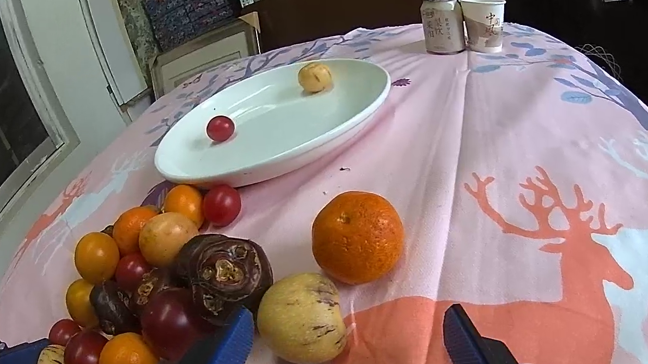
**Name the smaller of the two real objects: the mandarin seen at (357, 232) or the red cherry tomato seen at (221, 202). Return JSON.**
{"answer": "red cherry tomato"}

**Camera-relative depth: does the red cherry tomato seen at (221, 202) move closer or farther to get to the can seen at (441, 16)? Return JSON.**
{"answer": "farther"}

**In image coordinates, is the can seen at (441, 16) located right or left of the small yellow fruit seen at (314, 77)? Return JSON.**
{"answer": "right"}

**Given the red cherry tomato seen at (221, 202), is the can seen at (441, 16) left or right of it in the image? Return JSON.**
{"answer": "right"}

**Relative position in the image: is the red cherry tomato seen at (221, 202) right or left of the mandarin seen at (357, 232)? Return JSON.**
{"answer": "left"}

